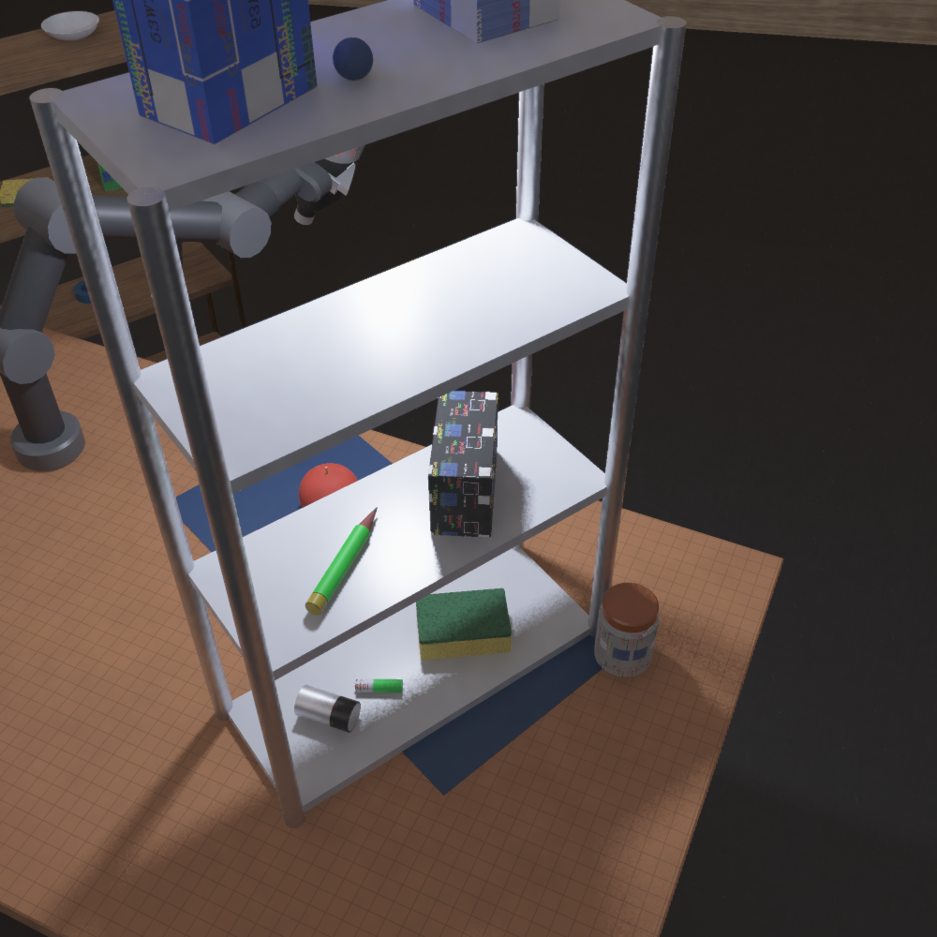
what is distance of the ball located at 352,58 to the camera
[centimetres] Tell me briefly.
Depth: 68 centimeters.
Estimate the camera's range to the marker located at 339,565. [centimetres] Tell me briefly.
Around 98 centimeters.
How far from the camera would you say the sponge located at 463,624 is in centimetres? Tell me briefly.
Roughly 119 centimeters from the viewpoint.
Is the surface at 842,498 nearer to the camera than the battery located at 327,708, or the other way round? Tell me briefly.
Pretty sure it's the battery located at 327,708.
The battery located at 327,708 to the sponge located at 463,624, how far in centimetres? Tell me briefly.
I get 17 centimeters.
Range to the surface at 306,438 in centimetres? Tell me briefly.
About 79 centimeters.
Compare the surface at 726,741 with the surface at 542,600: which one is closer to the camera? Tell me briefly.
Looks like the surface at 542,600.
